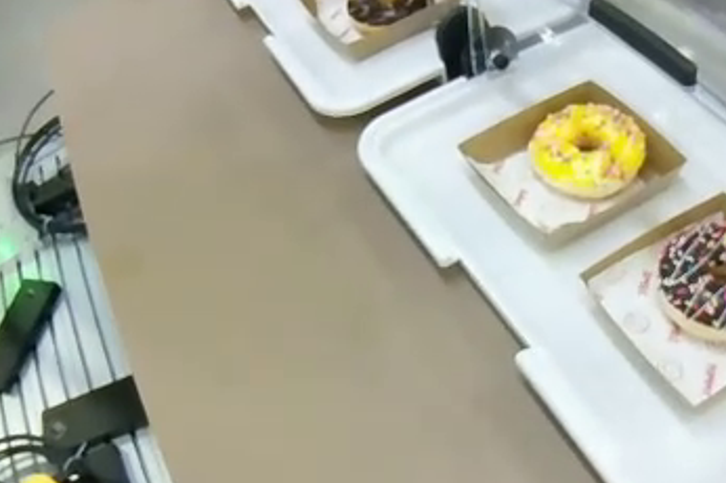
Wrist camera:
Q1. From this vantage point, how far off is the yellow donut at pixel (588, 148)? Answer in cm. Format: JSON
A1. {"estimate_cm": 62.2}

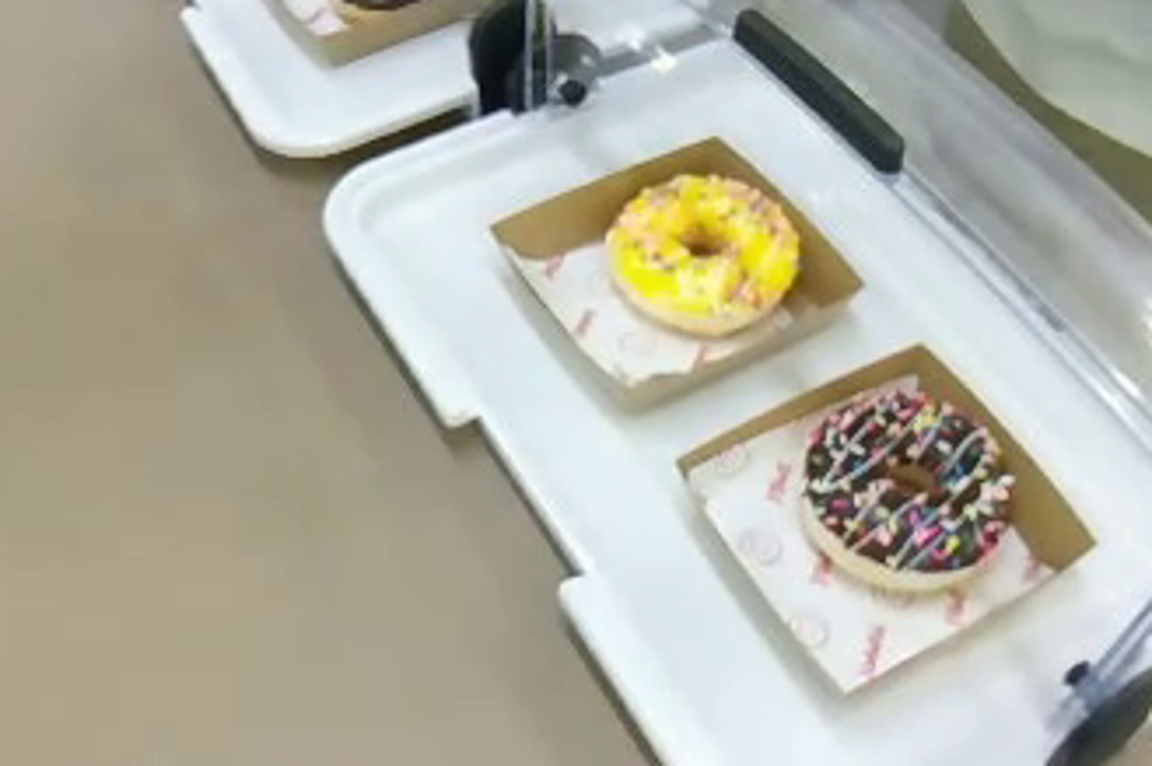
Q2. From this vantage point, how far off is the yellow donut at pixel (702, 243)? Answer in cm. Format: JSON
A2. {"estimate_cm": 63.2}

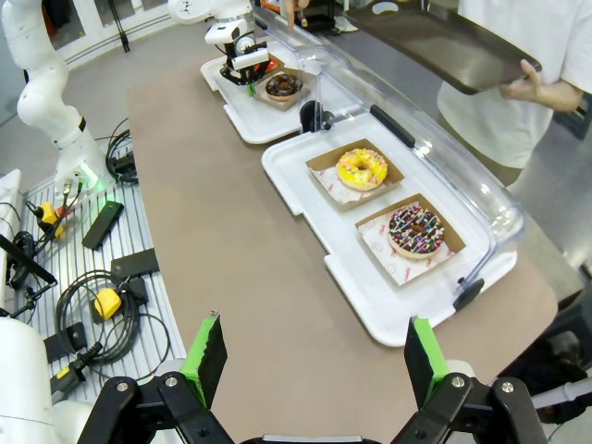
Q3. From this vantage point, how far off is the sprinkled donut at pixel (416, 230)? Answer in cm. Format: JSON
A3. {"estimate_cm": 51.9}

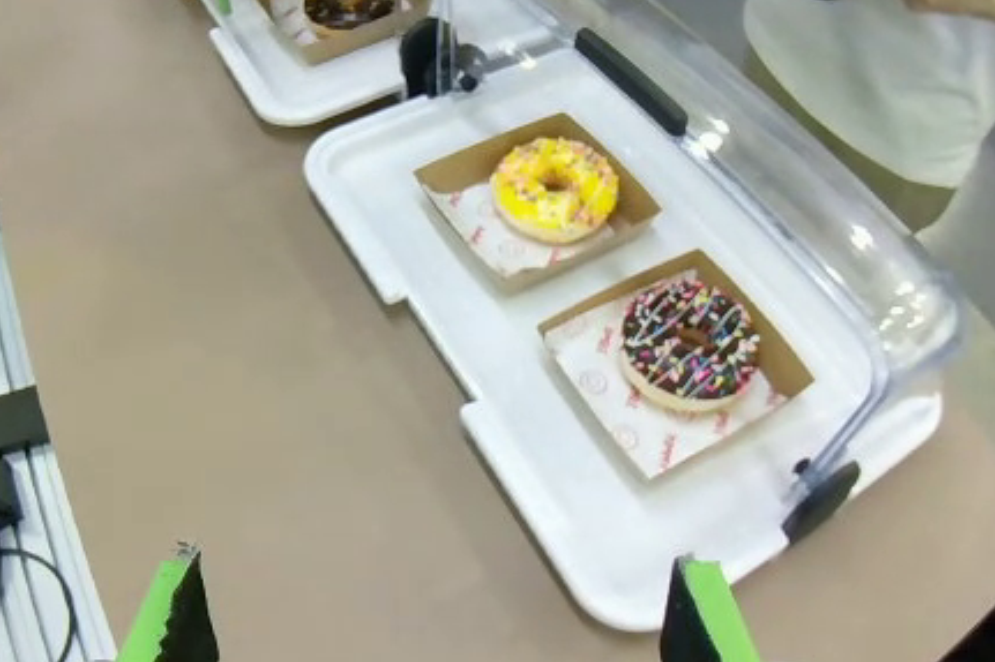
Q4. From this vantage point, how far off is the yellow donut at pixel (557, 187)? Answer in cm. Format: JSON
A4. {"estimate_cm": 62.2}

